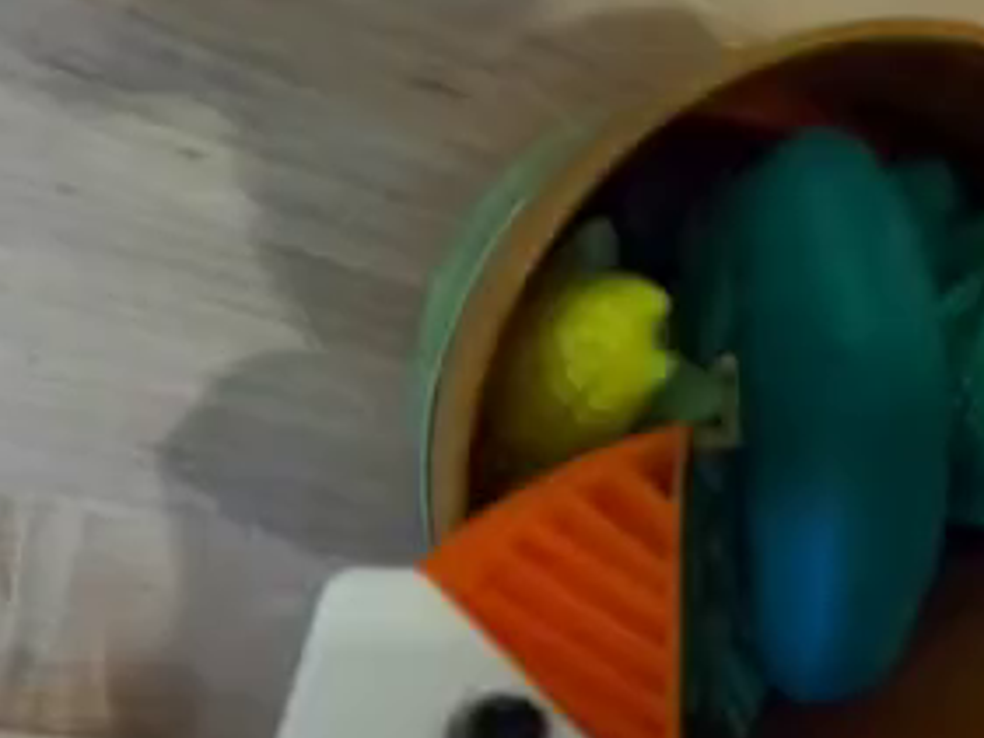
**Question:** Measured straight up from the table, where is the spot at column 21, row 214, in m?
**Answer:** 0.00 m

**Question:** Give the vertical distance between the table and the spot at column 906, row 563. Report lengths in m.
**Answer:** 0.11 m

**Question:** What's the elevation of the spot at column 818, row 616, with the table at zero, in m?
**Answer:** 0.11 m

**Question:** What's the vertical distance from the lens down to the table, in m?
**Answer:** 0.26 m

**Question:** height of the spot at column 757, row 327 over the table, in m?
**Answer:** 0.09 m

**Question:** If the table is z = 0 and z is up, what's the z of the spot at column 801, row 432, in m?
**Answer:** 0.10 m

